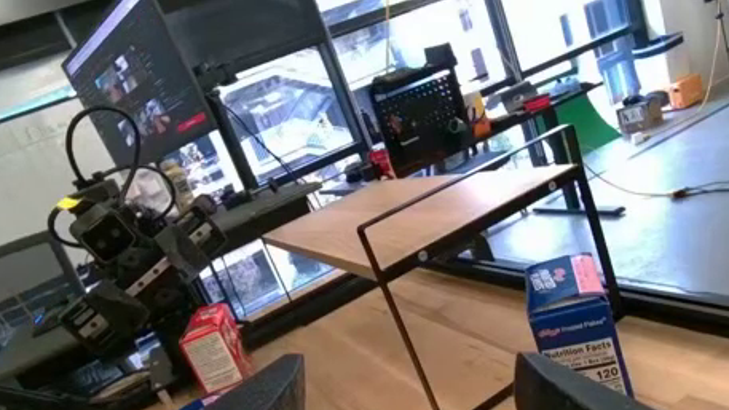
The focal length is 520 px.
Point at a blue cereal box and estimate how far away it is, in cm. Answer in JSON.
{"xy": [571, 321], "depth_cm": 27.1}
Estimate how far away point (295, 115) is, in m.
3.511
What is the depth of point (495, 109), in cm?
282.4
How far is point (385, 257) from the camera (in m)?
0.392
